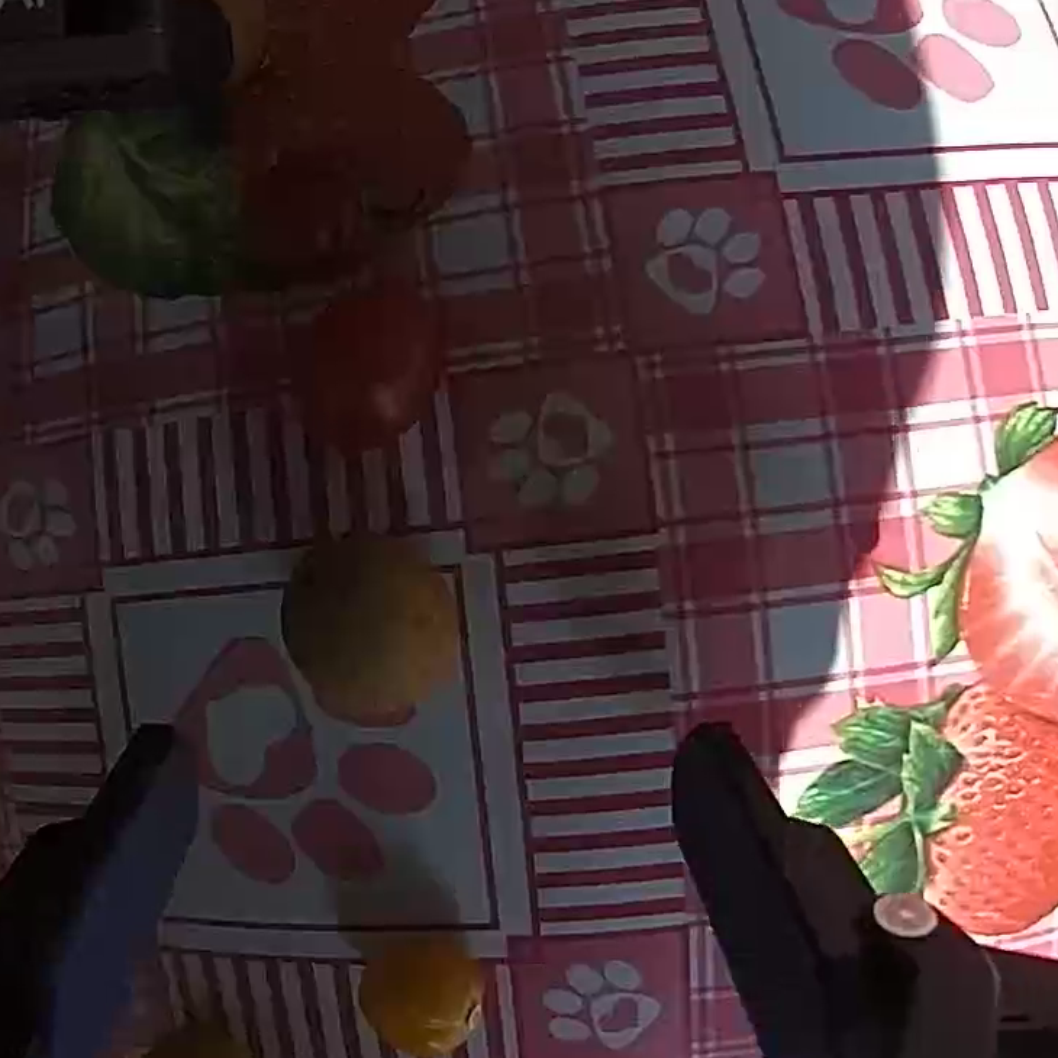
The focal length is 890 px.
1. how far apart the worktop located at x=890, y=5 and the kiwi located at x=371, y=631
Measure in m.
Estimated: 0.142 m.
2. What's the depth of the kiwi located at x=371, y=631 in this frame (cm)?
About 12.3 cm.
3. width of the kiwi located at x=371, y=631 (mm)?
Roughly 25 mm.
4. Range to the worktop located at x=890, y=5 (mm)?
Somewhere near 127 mm.
